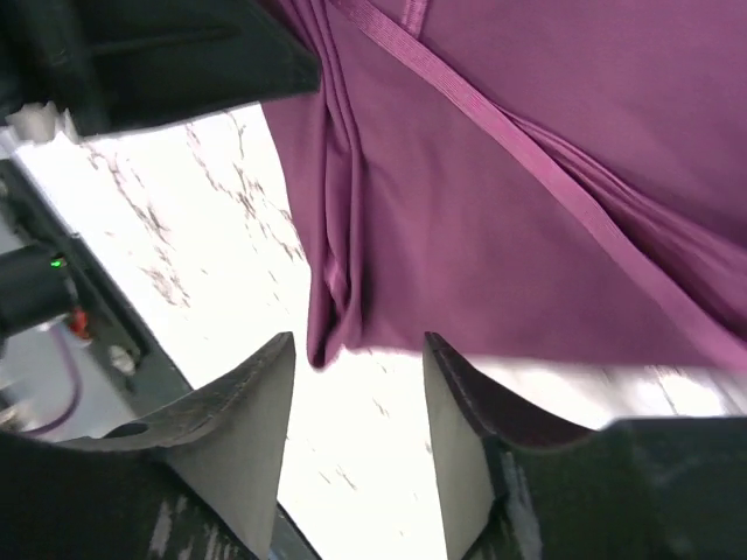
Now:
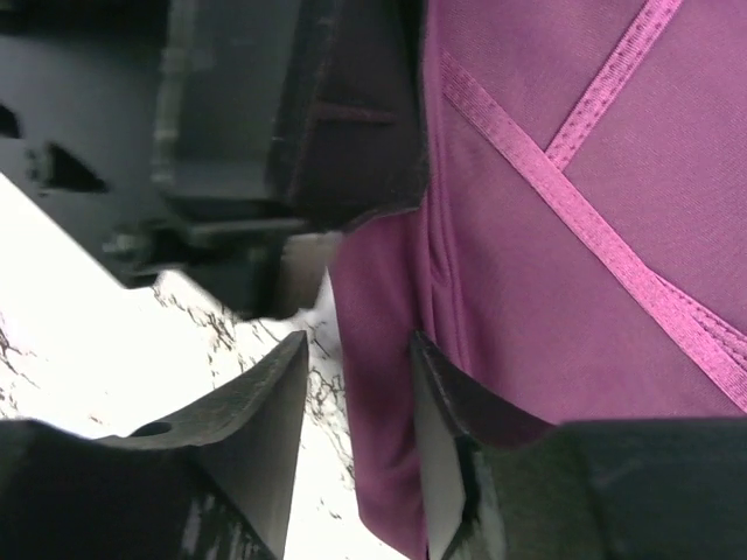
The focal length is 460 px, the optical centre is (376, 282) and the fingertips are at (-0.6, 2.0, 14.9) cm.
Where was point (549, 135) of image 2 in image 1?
[398, 6]
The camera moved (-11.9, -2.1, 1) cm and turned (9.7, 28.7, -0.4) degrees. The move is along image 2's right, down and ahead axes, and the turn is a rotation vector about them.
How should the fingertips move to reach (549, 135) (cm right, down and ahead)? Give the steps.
In image 1: (398, 6)
Lens distortion: small
With the camera's turn undone = (398, 6) rotated by (-9.7, -28.7, 0.4) degrees = (162, 81)
Shift in x = 162 - 549 = -387 px
Pixels from centre = 162 - 376 = -214 px
Depth = (focal length * move right - pixels from centre * move ahead) / shift = (460 * (-11.9) - (-214) * 1) / (-387) = (-5474 - (-214)) / (-387) = -5260 / (-387) = 13.6 cm
Right of the camera = (x - centre x) * depth / focal length = (549 - 376) * 13.6 / 460 = 5.1 cm
Down from the camera = (y - centre y) * depth / focal length = (135 - 282) * 13.6 / 460 = -4.3 cm
Offset = (right, down, depth) - fingertips = (5.1, -4.3, 13.6) - (-0.6, 2.0, 14.9) = (5.7, -6.3, -1.3) cm
Would closing now pinch that exact spot? no
